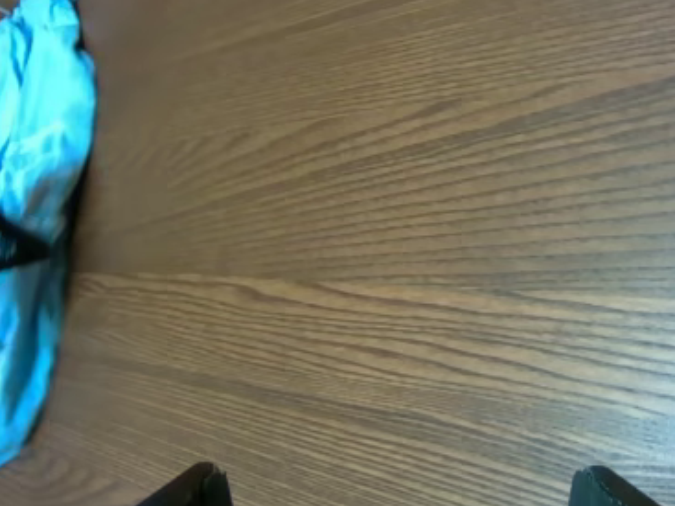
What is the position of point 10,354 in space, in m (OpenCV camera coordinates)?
(-0.286, 0.090, 0.549)

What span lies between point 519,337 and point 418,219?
9.9 cm

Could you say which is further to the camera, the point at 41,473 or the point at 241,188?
the point at 41,473

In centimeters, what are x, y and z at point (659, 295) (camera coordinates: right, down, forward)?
(14.8, 1.9, 26.0)

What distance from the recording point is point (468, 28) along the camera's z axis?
378 millimetres

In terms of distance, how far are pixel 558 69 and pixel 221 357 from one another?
0.955ft

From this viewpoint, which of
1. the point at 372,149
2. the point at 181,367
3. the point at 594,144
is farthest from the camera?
the point at 181,367

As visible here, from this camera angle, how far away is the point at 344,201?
0.401 meters

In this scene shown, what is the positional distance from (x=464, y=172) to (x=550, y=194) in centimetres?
5.7

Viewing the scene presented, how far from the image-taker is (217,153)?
50.6cm

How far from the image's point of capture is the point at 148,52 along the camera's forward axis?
2.071 feet

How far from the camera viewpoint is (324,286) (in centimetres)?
39.1

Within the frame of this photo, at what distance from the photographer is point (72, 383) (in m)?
0.542

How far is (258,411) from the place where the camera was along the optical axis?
1.297ft

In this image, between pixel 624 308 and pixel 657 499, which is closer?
pixel 657 499

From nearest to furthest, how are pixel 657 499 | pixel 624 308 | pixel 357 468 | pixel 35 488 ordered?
pixel 657 499, pixel 624 308, pixel 357 468, pixel 35 488

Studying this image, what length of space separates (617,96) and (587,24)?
0.052 metres

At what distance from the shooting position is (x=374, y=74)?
1.371ft

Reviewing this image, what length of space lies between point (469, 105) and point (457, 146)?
0.087 feet

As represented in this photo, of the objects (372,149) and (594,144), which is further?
(372,149)

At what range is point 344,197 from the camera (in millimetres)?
402

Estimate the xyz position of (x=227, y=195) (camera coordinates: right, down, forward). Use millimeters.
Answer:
(-85, -44, 481)

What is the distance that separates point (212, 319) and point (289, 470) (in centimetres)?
13.5
